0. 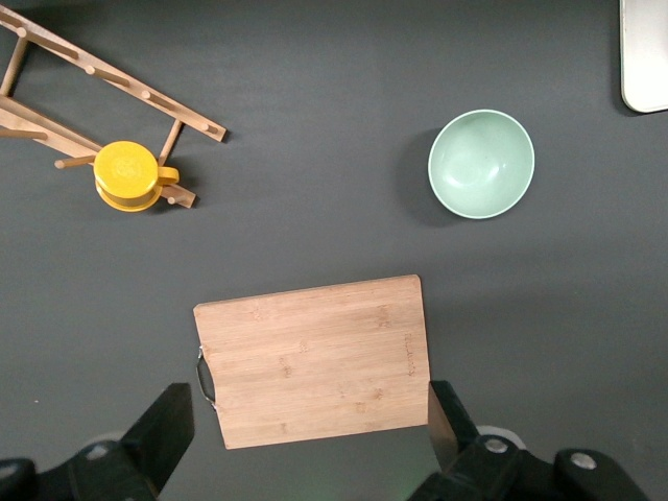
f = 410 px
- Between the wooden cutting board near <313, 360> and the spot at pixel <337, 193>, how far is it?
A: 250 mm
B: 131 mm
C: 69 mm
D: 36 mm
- A: 250 mm
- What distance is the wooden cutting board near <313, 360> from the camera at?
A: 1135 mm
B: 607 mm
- B: 607 mm
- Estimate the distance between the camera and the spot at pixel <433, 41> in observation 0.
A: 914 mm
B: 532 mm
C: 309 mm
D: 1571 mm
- B: 532 mm
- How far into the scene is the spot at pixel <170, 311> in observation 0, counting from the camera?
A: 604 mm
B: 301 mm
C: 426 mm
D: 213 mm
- A: 604 mm
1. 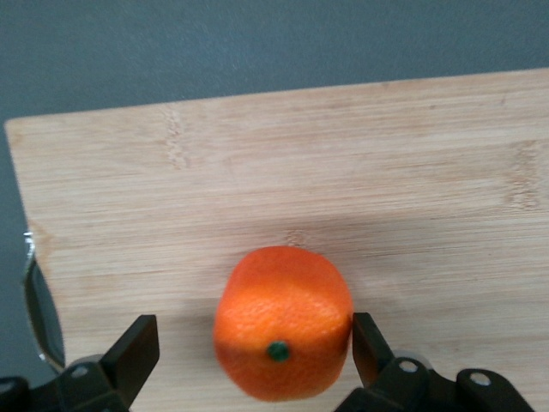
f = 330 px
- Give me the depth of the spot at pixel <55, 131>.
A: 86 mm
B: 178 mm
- B: 178 mm
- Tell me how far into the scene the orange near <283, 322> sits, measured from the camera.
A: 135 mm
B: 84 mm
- A: 135 mm
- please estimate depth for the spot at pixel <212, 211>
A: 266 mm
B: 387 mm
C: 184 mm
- C: 184 mm
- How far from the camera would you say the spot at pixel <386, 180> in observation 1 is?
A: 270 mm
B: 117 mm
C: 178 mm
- C: 178 mm
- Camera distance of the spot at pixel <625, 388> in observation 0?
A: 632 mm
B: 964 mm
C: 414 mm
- A: 632 mm
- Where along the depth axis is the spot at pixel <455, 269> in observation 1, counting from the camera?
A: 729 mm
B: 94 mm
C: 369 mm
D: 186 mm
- D: 186 mm
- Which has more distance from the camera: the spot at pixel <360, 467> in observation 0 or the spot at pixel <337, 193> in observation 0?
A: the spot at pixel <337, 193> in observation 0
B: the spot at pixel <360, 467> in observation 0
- B: the spot at pixel <360, 467> in observation 0
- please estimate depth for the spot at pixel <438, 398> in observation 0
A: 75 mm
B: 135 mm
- B: 135 mm
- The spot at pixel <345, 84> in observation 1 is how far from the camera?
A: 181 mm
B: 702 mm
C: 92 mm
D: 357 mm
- A: 181 mm
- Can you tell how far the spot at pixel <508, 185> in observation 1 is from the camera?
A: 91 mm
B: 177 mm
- B: 177 mm
